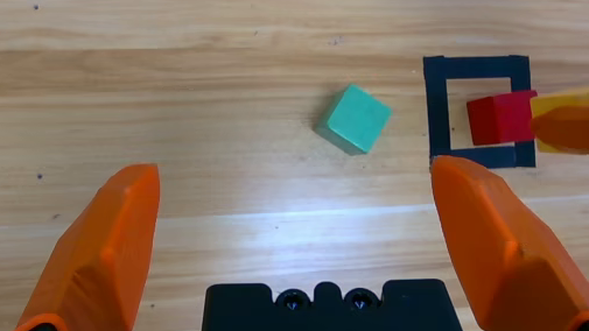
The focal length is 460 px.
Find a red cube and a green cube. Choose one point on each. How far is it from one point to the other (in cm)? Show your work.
Red cube: at (498, 118), depth ≈ 36.7 cm
Green cube: at (353, 121), depth ≈ 35.3 cm
Offset across the image ≈ 11.9 cm
Depth offset = 36.7 − 35.3 = 1.4 cm
Straight-line distance = √(offset across the image² + depth offset²) = √(11.9² + 1.4²) = 12.0 cm
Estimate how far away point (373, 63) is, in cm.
40.0
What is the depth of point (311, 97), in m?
0.392
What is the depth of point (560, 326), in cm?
8.5
